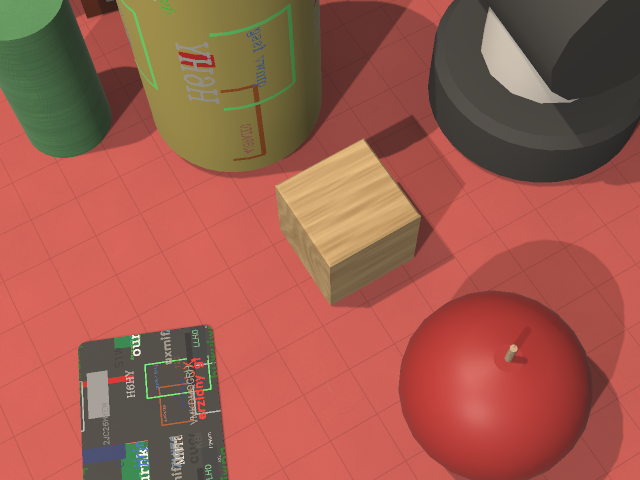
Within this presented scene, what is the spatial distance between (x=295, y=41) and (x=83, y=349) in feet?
0.486

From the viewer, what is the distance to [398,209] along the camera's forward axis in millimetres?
363

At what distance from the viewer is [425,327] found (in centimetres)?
33.6

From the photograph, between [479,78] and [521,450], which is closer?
[521,450]

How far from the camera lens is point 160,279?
39.6 centimetres

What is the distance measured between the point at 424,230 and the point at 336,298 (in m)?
0.050

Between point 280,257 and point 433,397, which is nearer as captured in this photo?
point 433,397

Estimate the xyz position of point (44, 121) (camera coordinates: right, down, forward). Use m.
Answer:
(-0.114, -0.049, 0.395)

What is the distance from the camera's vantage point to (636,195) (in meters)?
0.409

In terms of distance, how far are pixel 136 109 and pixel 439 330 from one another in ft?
0.608

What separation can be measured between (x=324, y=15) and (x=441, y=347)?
0.197 meters

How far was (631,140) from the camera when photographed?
1.381 feet

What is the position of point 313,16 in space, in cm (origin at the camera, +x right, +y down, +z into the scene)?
(-0.2, -8.3, 35.5)

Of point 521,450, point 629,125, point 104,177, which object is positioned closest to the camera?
point 521,450

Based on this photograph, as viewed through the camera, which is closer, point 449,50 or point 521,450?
point 521,450

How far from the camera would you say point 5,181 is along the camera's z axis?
41.7 centimetres

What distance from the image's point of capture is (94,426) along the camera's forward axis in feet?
1.211

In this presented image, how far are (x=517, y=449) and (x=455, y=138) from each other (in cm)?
14.9

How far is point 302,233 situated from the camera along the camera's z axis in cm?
36.8

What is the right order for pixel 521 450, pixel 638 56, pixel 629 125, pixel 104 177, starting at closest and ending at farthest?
pixel 521 450
pixel 638 56
pixel 629 125
pixel 104 177

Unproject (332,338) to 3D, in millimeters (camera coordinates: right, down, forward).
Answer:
(5, 40, 384)

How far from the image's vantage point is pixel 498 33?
14.69 inches

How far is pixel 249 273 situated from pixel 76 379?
8.1cm
